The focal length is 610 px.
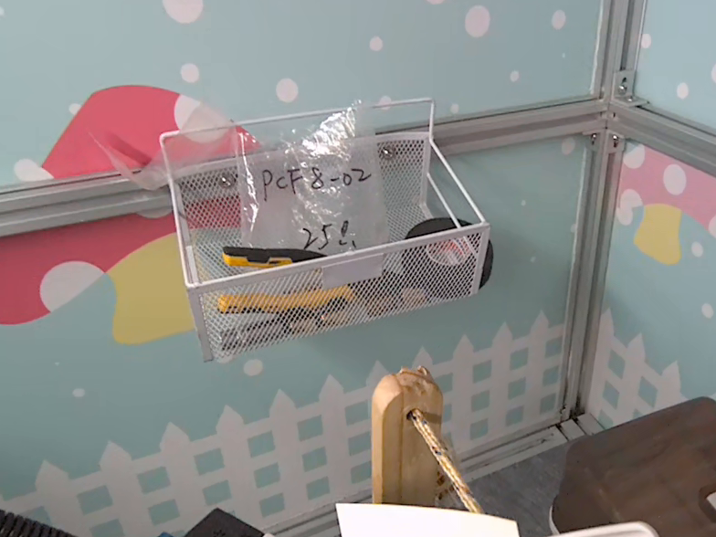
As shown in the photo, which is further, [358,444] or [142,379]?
[358,444]

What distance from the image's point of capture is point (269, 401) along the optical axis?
2.378 feet

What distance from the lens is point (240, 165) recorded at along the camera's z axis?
0.53m

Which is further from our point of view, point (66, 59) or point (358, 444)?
point (358, 444)

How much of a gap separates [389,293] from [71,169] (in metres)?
0.29

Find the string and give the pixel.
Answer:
[438, 450]

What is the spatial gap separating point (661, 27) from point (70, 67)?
0.56 metres

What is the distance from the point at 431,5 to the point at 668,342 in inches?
17.69

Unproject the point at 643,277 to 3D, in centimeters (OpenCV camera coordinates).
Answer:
(35.2, 1.0, 71.4)

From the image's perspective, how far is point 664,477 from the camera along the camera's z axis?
48.5cm

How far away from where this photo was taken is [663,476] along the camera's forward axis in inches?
19.10

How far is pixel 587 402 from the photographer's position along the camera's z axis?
871 millimetres

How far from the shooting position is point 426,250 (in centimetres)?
50.8

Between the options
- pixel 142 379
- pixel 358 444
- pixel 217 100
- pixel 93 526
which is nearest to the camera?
pixel 217 100

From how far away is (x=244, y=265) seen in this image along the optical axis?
1.598 feet

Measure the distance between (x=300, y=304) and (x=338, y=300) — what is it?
1.28 inches

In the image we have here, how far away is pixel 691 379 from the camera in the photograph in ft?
2.19

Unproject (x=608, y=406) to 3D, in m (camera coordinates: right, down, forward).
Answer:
(0.357, 0.182, 0.827)
